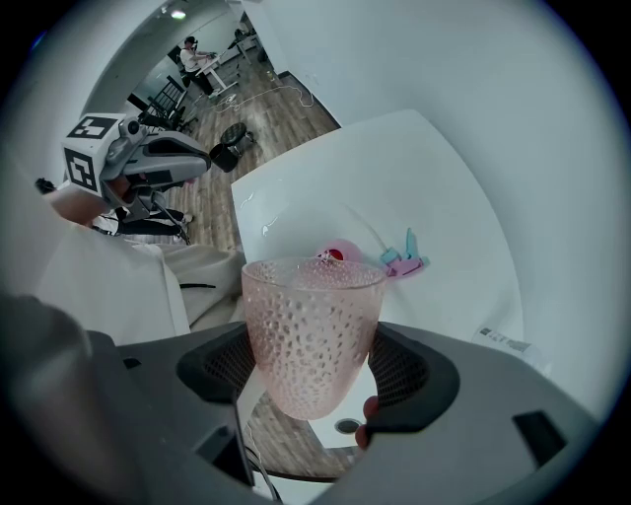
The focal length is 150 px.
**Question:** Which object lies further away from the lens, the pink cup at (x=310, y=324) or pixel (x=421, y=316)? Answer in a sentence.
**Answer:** Of the two, the pink cup at (x=310, y=324) and pixel (x=421, y=316), the farther is pixel (x=421, y=316).

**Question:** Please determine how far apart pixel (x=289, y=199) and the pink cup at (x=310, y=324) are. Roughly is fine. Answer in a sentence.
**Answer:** Measured point to point, pixel (x=289, y=199) and the pink cup at (x=310, y=324) are 33 centimeters apart.

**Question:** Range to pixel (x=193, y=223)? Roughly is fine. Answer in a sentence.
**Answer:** From the lens, pixel (x=193, y=223) is about 149 centimeters away.

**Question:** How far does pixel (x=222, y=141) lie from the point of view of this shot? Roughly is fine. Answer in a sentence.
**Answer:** In this image, the depth of pixel (x=222, y=141) is roughly 129 centimeters.

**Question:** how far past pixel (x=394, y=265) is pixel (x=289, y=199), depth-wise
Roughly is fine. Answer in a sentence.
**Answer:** Relative to the camera, pixel (x=289, y=199) is deeper than pixel (x=394, y=265) by 9 centimeters.

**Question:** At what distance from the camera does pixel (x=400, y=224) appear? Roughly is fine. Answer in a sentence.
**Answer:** Pixel (x=400, y=224) sits 28 centimeters from the camera.

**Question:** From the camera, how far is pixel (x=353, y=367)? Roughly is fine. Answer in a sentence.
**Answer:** The z-distance from the camera to pixel (x=353, y=367) is 7 centimeters.

